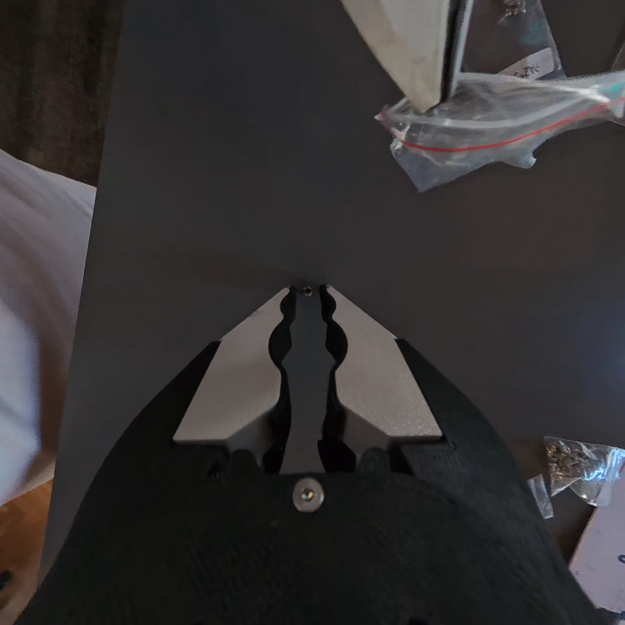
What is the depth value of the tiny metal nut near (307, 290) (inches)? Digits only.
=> 6.1
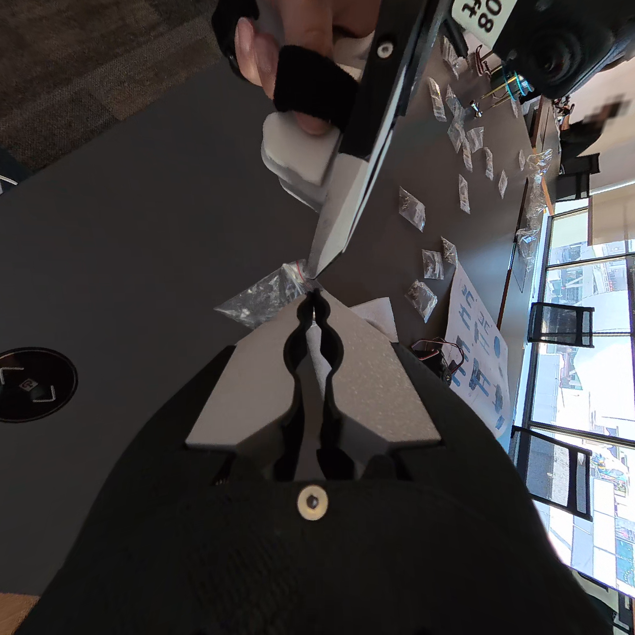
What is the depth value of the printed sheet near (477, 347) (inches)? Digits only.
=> 18.3
